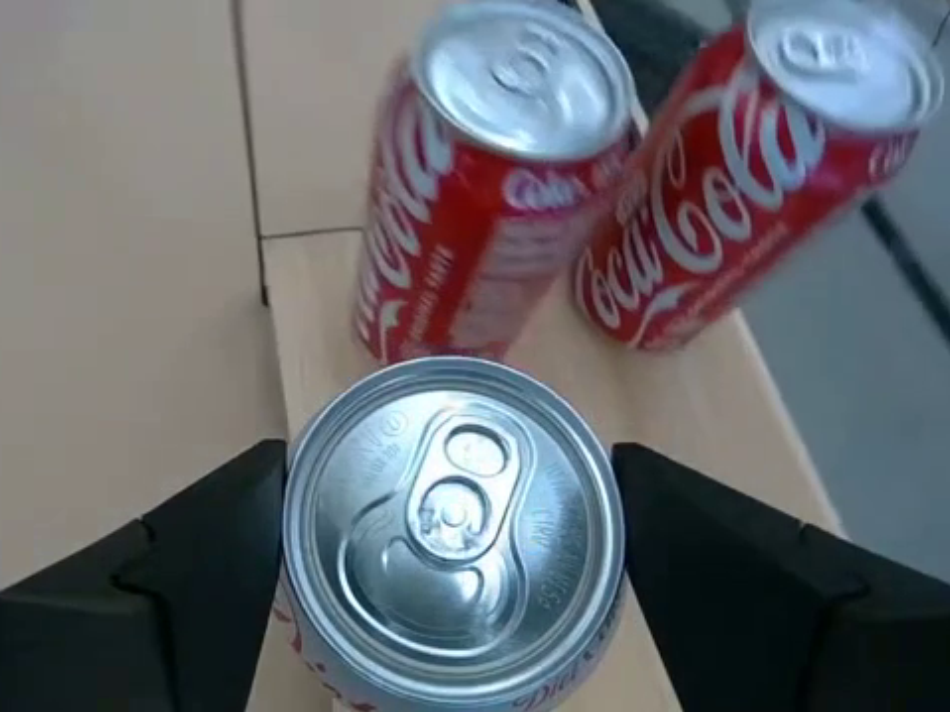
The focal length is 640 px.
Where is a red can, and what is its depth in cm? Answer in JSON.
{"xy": [804, 100], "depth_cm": 16.6}
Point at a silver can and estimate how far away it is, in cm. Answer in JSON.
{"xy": [455, 526], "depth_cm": 10.6}
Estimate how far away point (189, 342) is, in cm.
29.7
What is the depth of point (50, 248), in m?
0.31
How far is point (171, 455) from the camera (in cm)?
27.3
